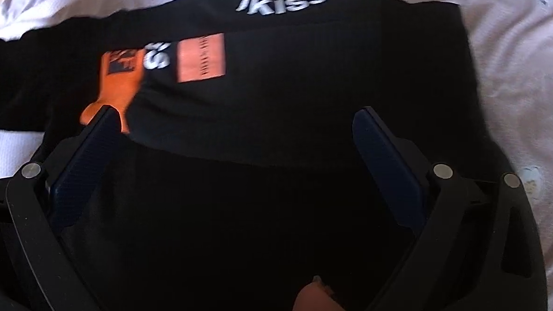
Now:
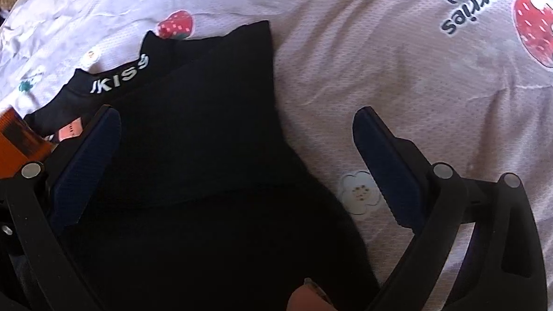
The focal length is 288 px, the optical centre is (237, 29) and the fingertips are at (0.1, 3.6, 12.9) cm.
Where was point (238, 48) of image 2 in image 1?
[427, 21]
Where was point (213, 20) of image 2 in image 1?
out of view
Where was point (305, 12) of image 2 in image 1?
[486, 13]
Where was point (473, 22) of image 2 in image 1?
out of view
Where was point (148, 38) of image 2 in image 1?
out of view
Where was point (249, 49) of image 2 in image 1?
[440, 26]
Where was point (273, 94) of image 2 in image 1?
[473, 77]
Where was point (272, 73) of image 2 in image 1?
[469, 57]
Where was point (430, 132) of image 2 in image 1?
out of view
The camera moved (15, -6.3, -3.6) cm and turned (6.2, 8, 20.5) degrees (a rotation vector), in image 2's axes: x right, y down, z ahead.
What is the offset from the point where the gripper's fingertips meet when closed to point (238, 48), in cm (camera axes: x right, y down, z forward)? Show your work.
Match in image 1: (427, 21)
Lens distortion: too large to triangulate
Depth by eye ≈ 29.4 cm
Right of the camera = (x − centre x) × depth / focal length = (238 − 237) × 29.4 / 288 = 0.1 cm
Down from the camera = (y − centre y) × depth / focal length = (48 − 29) × 29.4 / 288 = 1.9 cm
From the fingertips = (right, down, depth) − fingertips = (0.1, 1.9, 29.4) − (0.1, 3.6, 12.9) = (0.0, -1.7, 16.5) cm
Would the fingertips close on that exact spot? no
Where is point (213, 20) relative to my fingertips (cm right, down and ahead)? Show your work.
Match in image 1: out of view, so can't triangulate
Depth by eye ≈ 36.7 cm
Right of the camera = (x − centre x) × depth / focal length = (213 − 237) × 36.7 / 288 = -3.1 cm
Down from the camera = (y − centre y) × depth / focal length = (20 − 29) × 36.7 / 288 = -1.1 cm
From the fingertips = (right, down, depth) − fingertips = (-3.1, -1.1, 36.7) − (0.1, 3.6, 12.9) = (-3.2, -4.7, 23.8) cm
Would the fingertips close on that exact spot? no
